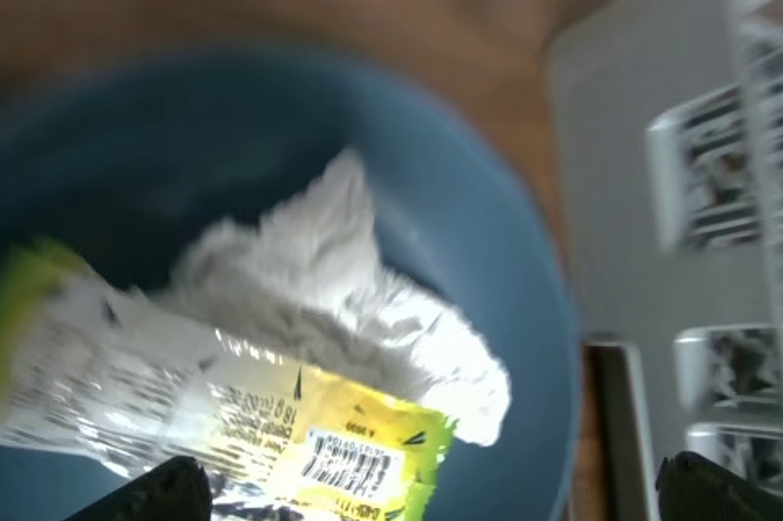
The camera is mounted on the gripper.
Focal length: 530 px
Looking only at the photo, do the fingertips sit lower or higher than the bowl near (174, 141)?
lower
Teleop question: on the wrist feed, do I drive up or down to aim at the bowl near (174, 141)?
up
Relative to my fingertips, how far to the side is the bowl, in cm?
left by 7.6 centimeters
